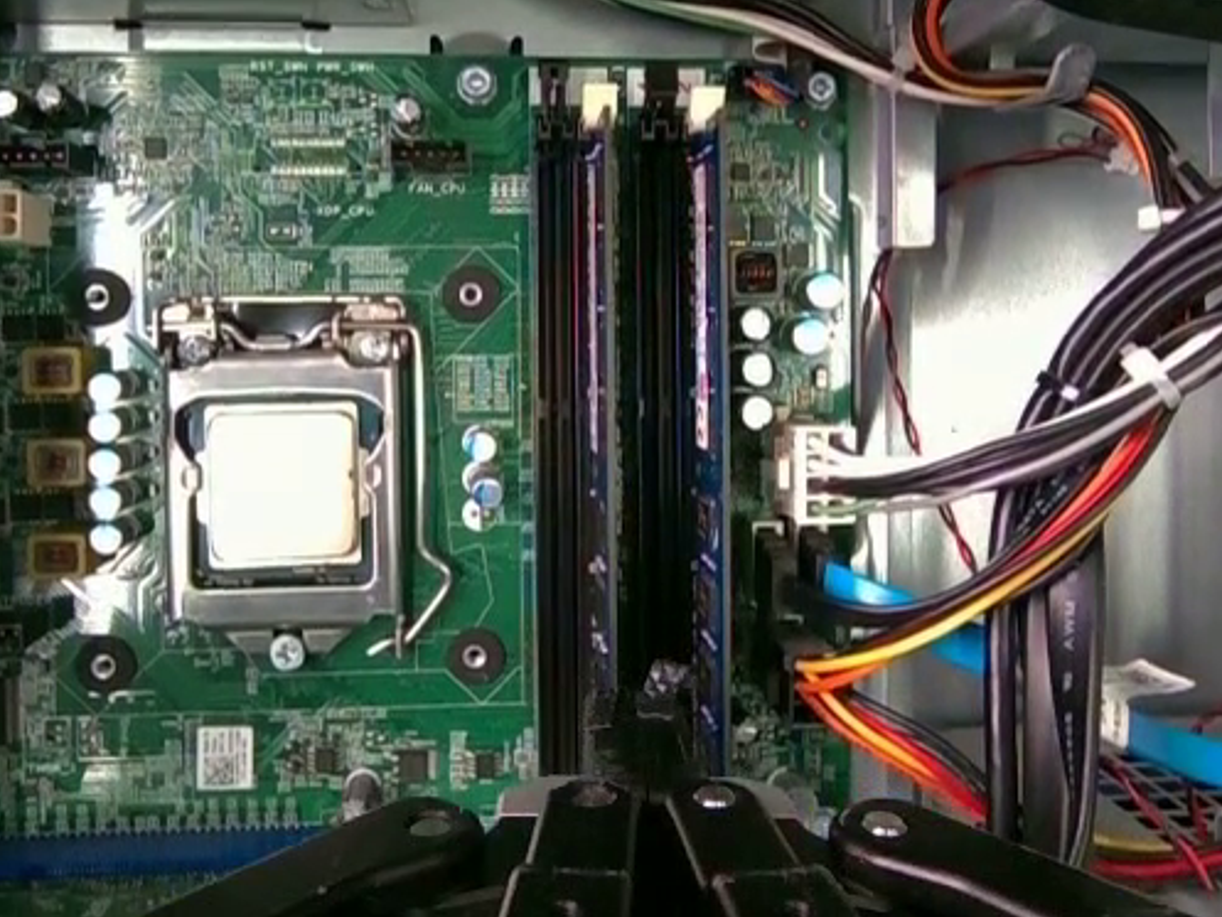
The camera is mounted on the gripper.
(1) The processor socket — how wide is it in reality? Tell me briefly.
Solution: Maybe 3.1 centimetres.
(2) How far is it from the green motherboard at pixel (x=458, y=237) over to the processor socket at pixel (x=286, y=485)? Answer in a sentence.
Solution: That's roughly 6.1 centimetres.
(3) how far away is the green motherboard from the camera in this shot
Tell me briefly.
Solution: About 20.2 centimetres from the camera.
